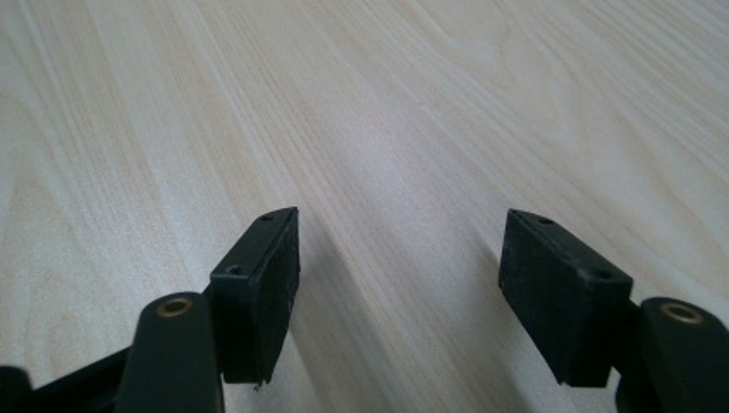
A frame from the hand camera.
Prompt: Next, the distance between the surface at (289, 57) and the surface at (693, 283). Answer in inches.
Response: 6.0 inches

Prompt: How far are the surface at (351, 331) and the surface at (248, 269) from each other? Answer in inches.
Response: 1.9 inches

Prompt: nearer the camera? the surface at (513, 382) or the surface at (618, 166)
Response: the surface at (513, 382)

